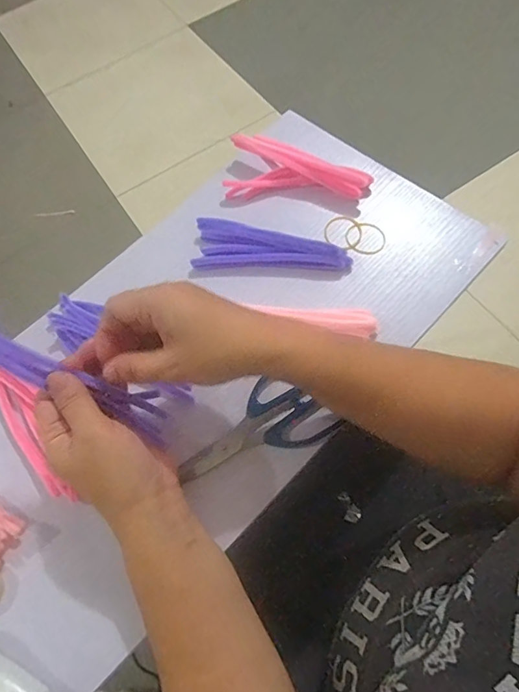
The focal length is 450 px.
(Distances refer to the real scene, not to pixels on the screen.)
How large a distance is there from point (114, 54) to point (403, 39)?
114.1 centimetres

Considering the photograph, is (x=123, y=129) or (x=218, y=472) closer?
(x=218, y=472)

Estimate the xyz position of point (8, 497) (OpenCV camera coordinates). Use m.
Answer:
(-0.207, 0.125, 0.370)

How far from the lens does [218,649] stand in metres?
0.290

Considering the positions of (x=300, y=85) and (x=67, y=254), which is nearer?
(x=67, y=254)

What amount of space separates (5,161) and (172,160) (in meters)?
0.574

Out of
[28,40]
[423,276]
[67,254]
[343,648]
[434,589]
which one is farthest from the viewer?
[28,40]

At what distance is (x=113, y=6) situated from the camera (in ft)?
5.337

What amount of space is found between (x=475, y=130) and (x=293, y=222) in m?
1.838

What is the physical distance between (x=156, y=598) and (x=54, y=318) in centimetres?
26.1

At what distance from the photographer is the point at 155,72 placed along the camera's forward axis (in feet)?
5.026

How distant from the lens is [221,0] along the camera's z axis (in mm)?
1851

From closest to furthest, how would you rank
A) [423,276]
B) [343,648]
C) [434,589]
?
[434,589] < [343,648] < [423,276]

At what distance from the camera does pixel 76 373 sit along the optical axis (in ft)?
1.030

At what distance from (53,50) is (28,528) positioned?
187.3 cm

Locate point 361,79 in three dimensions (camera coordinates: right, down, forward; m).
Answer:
(0.443, -1.158, 1.959)

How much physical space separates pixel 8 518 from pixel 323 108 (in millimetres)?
2164

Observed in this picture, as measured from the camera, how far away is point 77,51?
166.6 centimetres

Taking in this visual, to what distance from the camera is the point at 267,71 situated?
1987 mm

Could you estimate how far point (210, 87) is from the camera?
58.40 inches

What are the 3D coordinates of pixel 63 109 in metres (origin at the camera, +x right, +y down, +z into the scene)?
(-0.655, -0.790, 1.504)

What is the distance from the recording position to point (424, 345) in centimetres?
116.3
